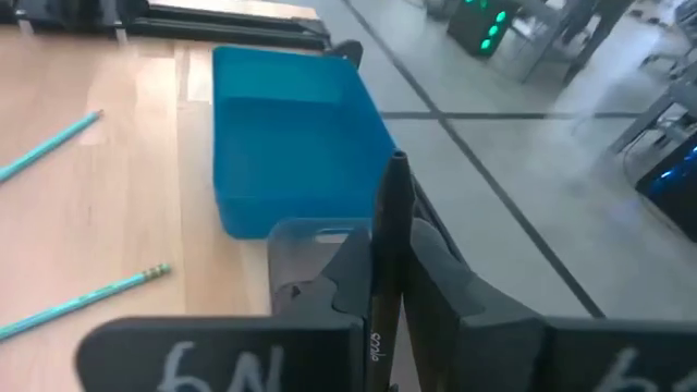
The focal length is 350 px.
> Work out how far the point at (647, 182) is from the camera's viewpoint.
It's roughly 220.5 cm from the lens.
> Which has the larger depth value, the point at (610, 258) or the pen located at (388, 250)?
The point at (610, 258) lies farther out.
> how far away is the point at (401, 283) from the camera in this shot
It's roughly 9.1 cm from the lens.
